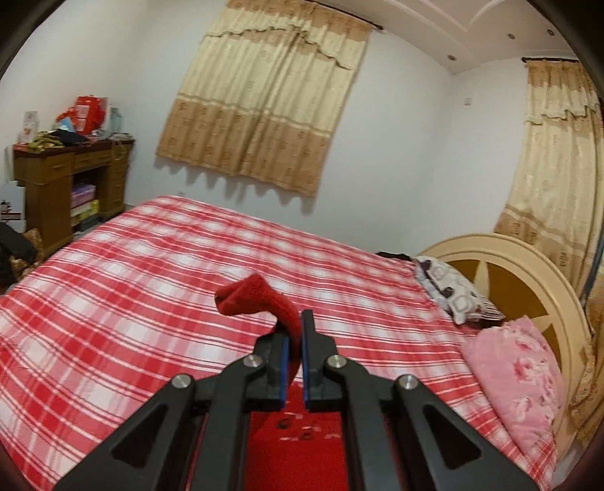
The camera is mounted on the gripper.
Measured in 3D, the distance from the spot at pixel (345, 219) to the spot at pixel (191, 173) is 1.44 meters.
Comparing how far the spot at pixel (389, 120) and the spot at pixel (442, 295) are from the camera, the farther is the spot at pixel (389, 120).
Looking through the camera, the spot at pixel (191, 173) is about 1.77 meters away.
